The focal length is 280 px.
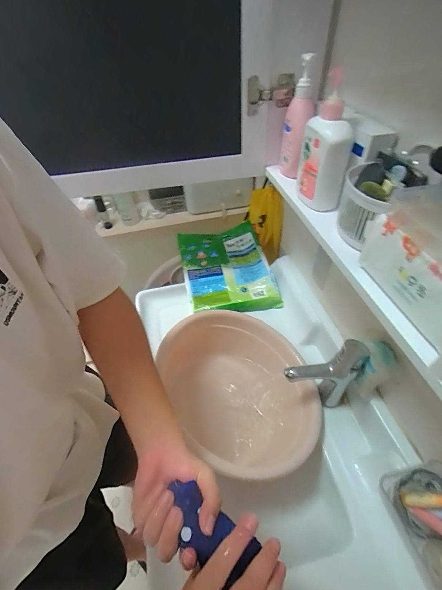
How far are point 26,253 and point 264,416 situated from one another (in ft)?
1.944

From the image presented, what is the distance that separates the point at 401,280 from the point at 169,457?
1.146 ft

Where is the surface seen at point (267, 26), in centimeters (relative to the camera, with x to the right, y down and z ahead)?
(7.1, -40.7, 42.2)

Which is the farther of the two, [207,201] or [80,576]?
[207,201]

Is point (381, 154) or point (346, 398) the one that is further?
point (346, 398)

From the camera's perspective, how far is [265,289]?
795 mm

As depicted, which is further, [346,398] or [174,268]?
[174,268]

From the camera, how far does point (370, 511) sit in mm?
485

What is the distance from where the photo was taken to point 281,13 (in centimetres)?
37.3

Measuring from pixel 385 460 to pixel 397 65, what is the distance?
23.78 inches

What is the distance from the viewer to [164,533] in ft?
0.969

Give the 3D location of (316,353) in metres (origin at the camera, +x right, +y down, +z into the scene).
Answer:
(0.239, 0.147, 0.699)

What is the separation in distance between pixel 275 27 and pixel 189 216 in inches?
26.58

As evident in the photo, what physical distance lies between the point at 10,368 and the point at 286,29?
1.766ft

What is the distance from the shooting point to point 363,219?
1.250 feet

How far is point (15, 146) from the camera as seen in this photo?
0.246 m

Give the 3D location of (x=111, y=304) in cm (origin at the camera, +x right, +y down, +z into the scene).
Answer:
(-16.7, 1.5, 42.3)

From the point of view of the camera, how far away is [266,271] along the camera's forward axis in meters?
0.826

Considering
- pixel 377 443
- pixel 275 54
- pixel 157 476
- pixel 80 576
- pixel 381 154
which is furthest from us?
pixel 80 576

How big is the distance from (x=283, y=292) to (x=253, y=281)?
94 millimetres

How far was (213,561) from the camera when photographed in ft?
0.909

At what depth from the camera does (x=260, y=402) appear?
678 millimetres

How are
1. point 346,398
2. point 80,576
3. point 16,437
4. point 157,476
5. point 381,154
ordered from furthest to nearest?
point 80,576 > point 346,398 > point 381,154 > point 157,476 > point 16,437
